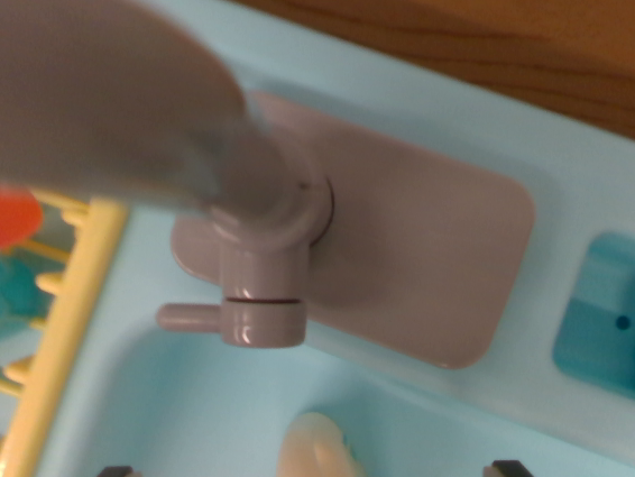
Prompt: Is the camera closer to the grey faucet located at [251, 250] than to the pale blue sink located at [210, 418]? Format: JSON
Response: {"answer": true}

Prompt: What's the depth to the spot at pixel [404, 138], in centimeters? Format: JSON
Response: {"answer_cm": 18.3}

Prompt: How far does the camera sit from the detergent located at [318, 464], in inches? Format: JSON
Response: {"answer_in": 8.0}

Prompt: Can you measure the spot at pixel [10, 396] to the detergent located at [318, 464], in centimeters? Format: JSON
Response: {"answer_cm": 11.9}

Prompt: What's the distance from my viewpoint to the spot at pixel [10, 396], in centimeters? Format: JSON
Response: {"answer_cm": 24.6}

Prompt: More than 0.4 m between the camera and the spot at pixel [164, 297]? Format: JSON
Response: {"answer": false}

